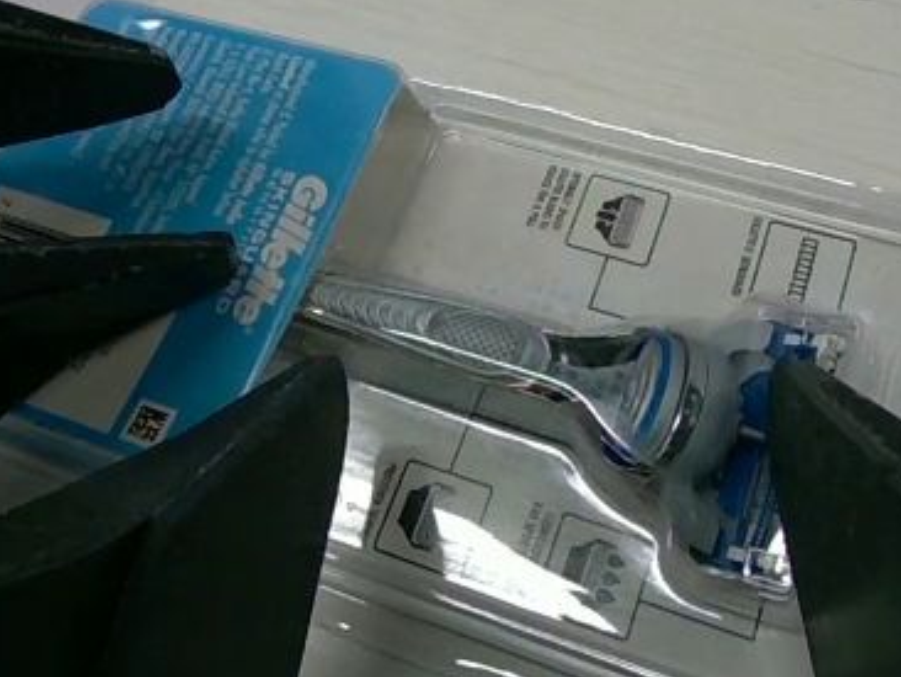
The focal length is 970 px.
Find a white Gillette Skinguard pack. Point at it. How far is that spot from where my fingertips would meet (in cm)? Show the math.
Where the fingertips would meet: at (537, 365), depth ≈ 14.9 cm
White Gillette Skinguard pack: at (557, 301), depth ≈ 17.6 cm
Ahead = object depth - fingertip depth = 17.6 - 14.9 = 2.7 cm
Right of the fingertips ≈ 0.3 cm
Down from the fingertips ≈ -0.8 cm
Total distance = √(ahead² + right² + down²) = √(2.7² + 0.3² + (-0.8)²) = 2.8 cm
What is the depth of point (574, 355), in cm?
15.4
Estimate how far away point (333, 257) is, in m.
0.181
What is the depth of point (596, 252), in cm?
17.9
